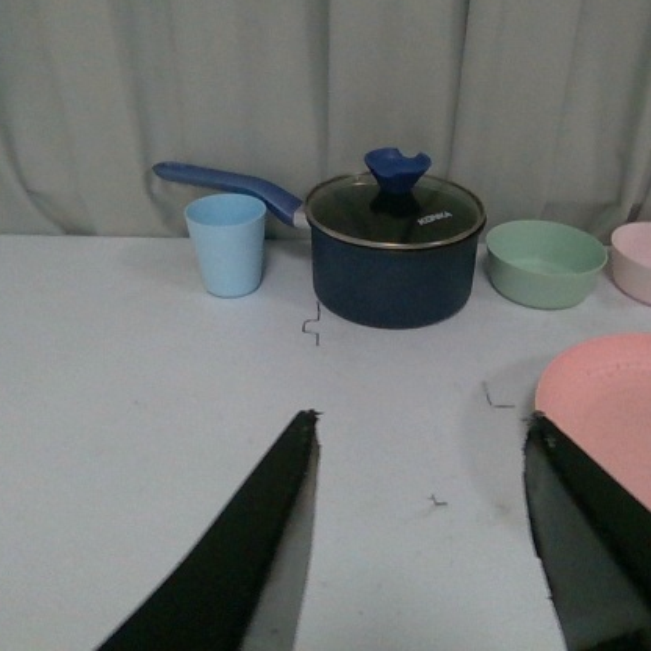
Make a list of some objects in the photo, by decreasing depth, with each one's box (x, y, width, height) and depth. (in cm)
- green bowl: [485, 221, 122, 89], 67.3 cm
- light blue cup: [185, 194, 81, 103], 56.5 cm
- dark blue saucepan: [153, 149, 334, 180], 51.8 cm

